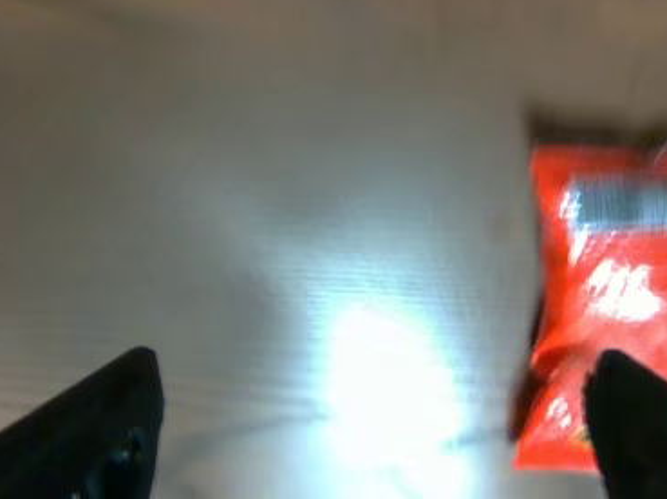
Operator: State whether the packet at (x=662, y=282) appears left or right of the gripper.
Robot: Right.
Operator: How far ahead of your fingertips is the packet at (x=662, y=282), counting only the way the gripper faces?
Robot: Approx. 11.1 cm.
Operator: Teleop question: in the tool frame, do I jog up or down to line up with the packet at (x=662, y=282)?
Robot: Down.
